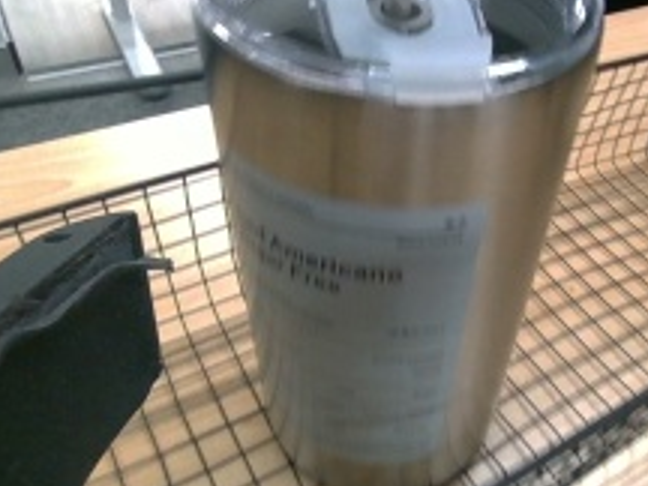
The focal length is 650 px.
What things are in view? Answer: A labelled tumbler with a clear lid, black wire mesh, a wooden surface and a black gripper part.
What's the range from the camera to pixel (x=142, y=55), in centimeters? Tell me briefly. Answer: 163.2 centimeters, roughly.
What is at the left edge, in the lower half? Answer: A black gripper finger.
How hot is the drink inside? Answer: Can't tell from the photo.
